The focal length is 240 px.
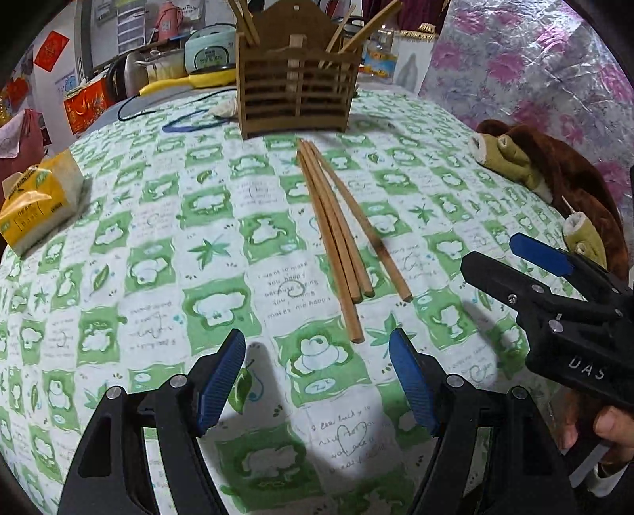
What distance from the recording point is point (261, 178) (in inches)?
8.31

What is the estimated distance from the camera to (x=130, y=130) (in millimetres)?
275

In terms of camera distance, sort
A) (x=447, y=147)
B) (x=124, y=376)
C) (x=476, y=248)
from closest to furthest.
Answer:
(x=124, y=376) → (x=476, y=248) → (x=447, y=147)

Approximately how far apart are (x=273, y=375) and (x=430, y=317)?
10.6 centimetres

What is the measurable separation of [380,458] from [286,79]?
13.63 inches

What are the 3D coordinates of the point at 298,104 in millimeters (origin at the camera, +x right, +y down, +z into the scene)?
(-23, -201, 246)

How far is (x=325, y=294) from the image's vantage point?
0.499 feet

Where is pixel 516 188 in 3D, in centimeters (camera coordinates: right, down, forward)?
(34.6, -14.1, 30.1)

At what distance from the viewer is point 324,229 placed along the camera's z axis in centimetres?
17.8

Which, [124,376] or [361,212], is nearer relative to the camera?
[124,376]

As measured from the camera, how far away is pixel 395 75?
740mm

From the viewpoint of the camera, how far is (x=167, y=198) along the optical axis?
18.4 cm

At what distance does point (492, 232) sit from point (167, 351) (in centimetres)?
30.5

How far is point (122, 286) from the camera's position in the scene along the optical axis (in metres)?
0.132

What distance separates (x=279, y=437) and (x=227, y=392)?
40mm

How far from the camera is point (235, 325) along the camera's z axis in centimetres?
13.3

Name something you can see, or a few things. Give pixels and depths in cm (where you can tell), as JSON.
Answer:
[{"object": "yellow tissue pack", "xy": [38, 202]}, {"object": "slatted wooden utensil holder", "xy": [295, 93], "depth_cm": 23.2}, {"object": "blue cord", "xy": [186, 123]}]

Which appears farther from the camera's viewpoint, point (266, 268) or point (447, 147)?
point (447, 147)
